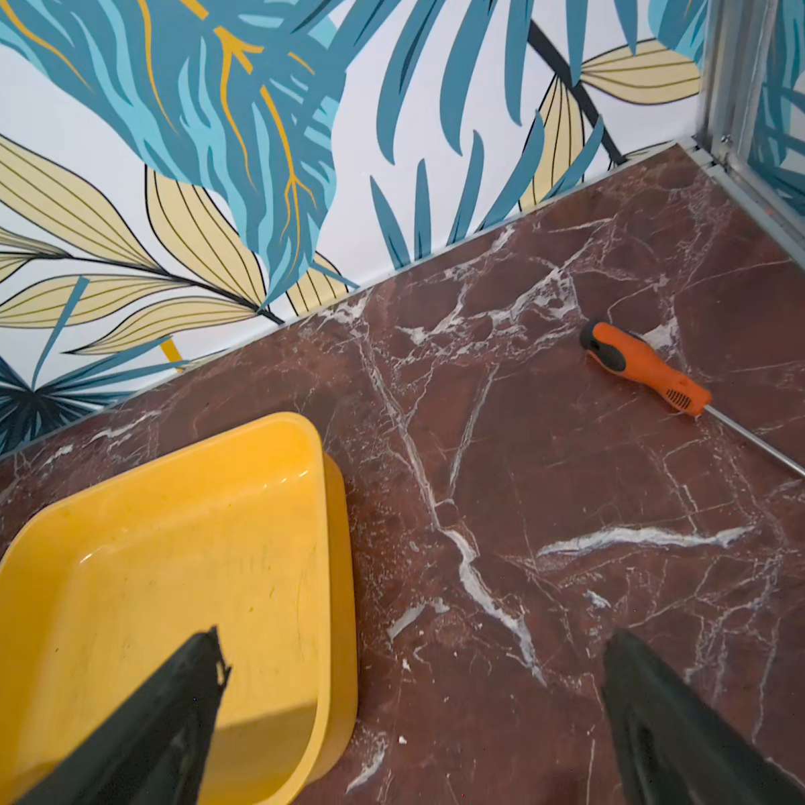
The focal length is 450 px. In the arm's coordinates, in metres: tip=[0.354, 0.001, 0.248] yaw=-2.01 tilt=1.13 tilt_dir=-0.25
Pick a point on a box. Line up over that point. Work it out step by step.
Box: at (165, 594)
Spot straight below the gripper: (555, 716)
Offset right in the image ~ -0.336 m
Offset up in the image ~ 0.091 m
Image right, in the arm's axes = (cos(yaw), sin(yaw)) = (cos(-2.01), sin(-2.01)) = (-0.425, -0.905)
Image up, in the arm's axes = (-sin(yaw), cos(yaw)) = (0.905, -0.425)
Move = offset right * image right + offset up * image up = -0.336 * (-0.425, -0.905) + 0.091 * (0.905, -0.425) = (0.225, 0.265) m
Target = tip + move = (0.354, 0.001) + (0.225, 0.265) = (0.579, 0.266) m
Length of the move = sqrt(0.225**2 + 0.265**2) = 0.348 m
Lined up to begin with (within 0.02 m)? 0.348 >= 0.02, so no
